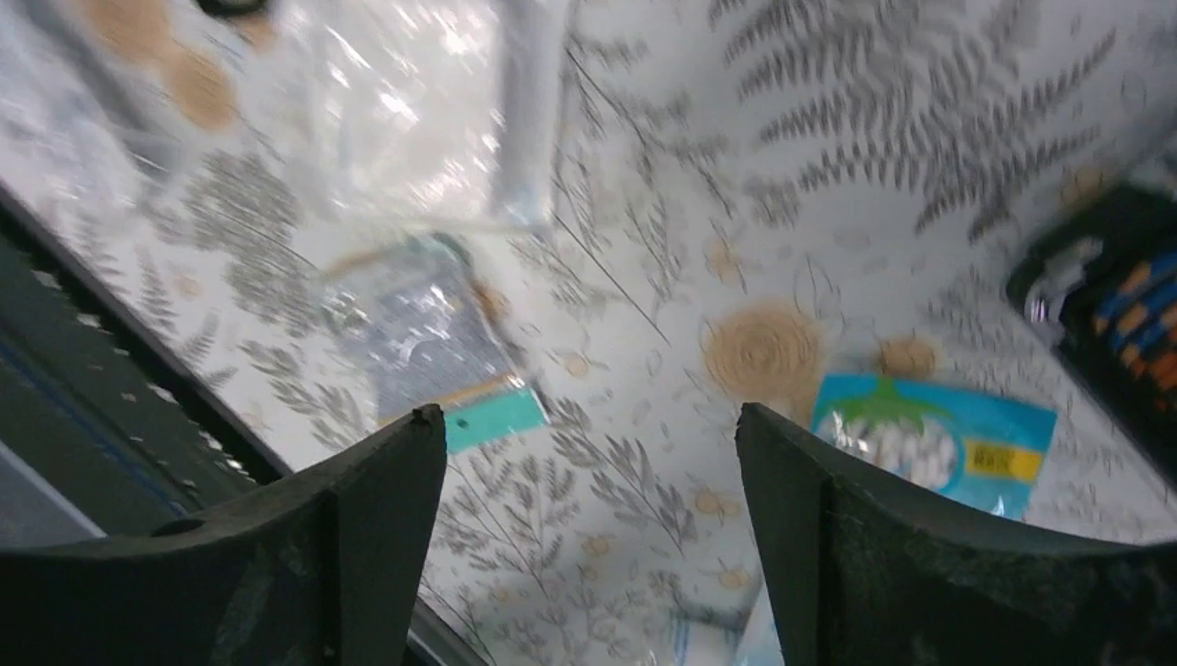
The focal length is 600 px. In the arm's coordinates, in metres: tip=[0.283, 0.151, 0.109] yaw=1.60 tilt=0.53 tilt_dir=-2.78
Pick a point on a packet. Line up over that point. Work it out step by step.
Packet: at (954, 437)
Going straight down, the gripper lands at: (640, 291)
Error right in the picture ≈ 0.126 m
Error up in the picture ≈ -0.051 m
Picture right, in the arm's axes = (cos(yaw), sin(yaw)) = (cos(1.60), sin(1.60)) = (-0.029, 1.000)
Picture up, in the arm's axes = (-sin(yaw), cos(yaw)) = (-1.000, -0.029)
Move = error right * picture right + error up * picture up = 0.126 * (-0.029, 1.000) + (-0.051) * (-1.000, -0.029) = (0.047, 0.127) m
Target = tip + move = (0.283, 0.151) + (0.047, 0.127) = (0.330, 0.278) m
Distance to move = sqrt(0.047^2 + 0.127^2) = 0.135 m
Already lined up (within 0.02 m)? 0.135 >= 0.02, so no
